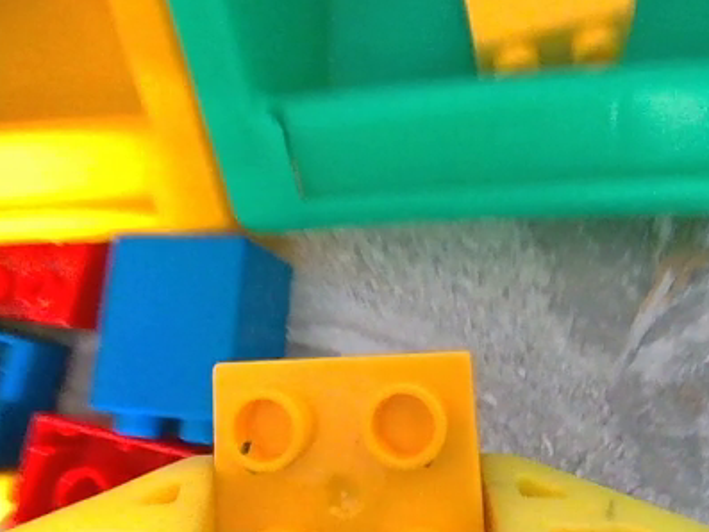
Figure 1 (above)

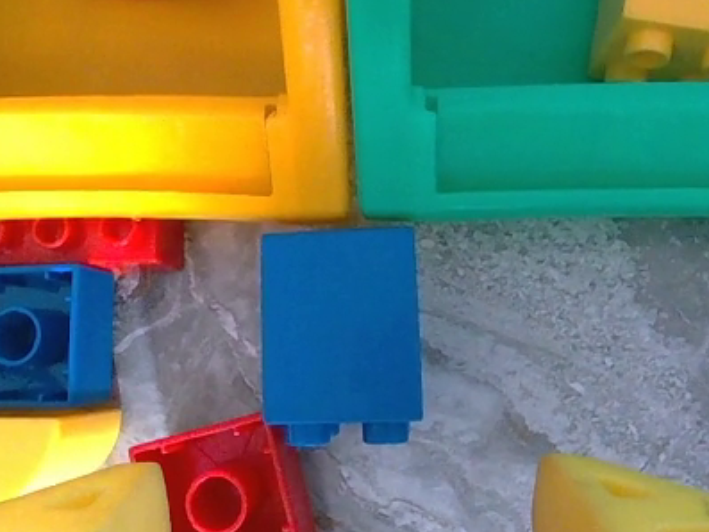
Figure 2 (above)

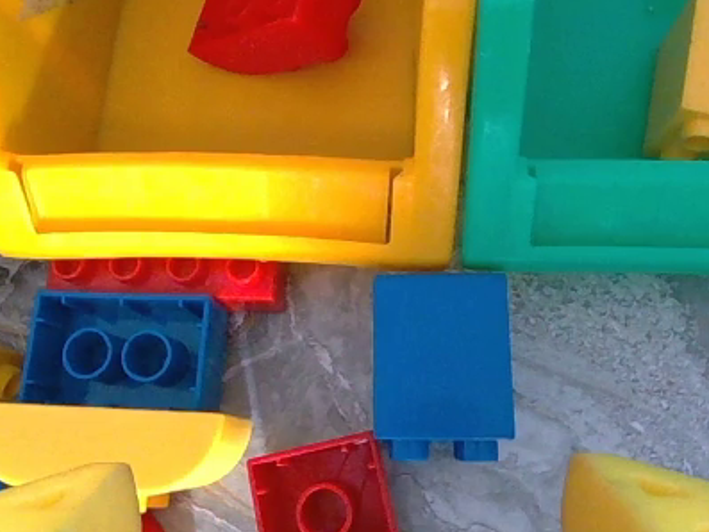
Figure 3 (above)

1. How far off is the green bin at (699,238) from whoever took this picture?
160mm.
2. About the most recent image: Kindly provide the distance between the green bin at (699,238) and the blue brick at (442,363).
66mm.
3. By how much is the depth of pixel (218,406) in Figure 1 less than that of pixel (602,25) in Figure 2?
74mm.
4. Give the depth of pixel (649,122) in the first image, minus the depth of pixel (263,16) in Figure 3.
-70mm.
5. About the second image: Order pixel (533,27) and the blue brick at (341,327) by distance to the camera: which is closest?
The blue brick at (341,327).
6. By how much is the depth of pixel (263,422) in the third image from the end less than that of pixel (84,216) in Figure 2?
65mm.
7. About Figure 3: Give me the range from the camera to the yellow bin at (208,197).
168mm.
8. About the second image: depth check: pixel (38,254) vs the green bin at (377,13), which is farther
Pixel (38,254).
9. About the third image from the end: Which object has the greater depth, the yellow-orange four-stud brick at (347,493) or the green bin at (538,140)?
The green bin.
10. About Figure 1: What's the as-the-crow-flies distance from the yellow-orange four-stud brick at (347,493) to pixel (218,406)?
19mm.
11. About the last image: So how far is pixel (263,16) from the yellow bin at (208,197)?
59mm.
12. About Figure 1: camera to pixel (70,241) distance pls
171mm.
